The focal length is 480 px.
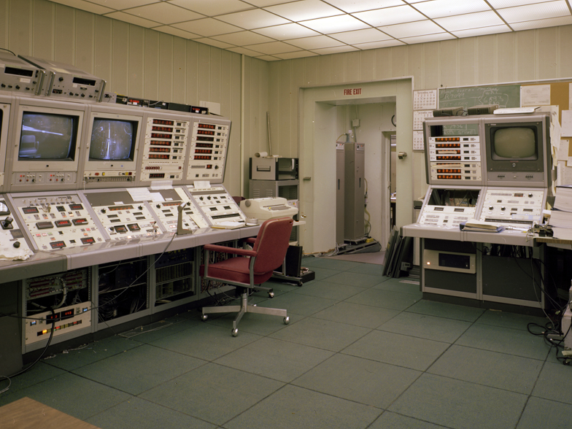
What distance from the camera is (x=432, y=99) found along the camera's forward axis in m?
5.68

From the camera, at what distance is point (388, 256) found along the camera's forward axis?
569 cm

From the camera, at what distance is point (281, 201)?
4945 mm

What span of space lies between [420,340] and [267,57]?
458 cm

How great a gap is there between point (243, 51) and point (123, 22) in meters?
1.74

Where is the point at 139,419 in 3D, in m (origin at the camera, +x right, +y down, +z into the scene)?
(-0.71, 1.00, 2.38)

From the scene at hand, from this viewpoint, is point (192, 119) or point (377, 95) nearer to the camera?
point (192, 119)

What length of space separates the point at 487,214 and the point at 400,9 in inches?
81.5

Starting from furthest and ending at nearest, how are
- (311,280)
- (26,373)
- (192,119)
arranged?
(311,280), (192,119), (26,373)

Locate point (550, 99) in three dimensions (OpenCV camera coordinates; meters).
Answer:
(2.80, -1.22, 5.02)

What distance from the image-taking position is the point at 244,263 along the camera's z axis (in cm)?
381

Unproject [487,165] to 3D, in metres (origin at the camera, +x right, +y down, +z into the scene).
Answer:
(1.82, -0.44, 4.30)

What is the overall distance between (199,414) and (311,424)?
0.56 metres

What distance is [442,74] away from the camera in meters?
5.62

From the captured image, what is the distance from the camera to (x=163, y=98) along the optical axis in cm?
539

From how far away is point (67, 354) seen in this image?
127 inches

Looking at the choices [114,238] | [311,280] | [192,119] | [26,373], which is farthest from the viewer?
[311,280]

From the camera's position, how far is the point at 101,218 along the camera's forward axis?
352cm

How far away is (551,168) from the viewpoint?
13.4ft

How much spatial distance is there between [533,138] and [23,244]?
395 cm

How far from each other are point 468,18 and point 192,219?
10.9ft

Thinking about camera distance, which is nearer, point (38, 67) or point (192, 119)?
point (38, 67)

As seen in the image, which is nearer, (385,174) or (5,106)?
(5,106)
